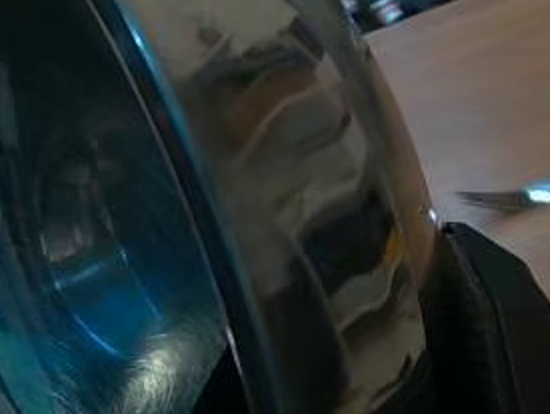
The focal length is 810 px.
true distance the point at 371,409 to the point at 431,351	1.1 centimetres
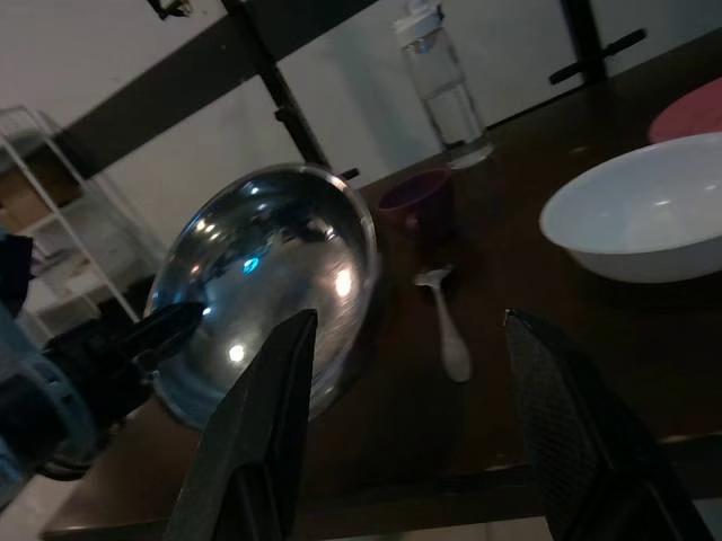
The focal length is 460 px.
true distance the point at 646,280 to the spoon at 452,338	13.1 centimetres
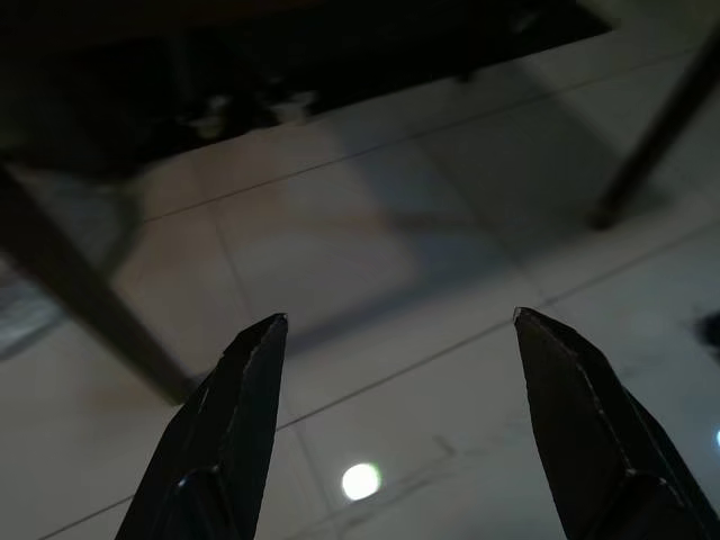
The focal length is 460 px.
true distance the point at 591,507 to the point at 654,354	95.5 centimetres
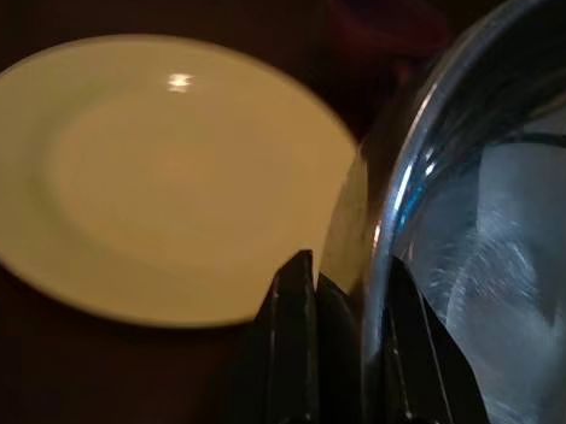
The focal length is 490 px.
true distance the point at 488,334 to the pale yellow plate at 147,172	19.5 centimetres
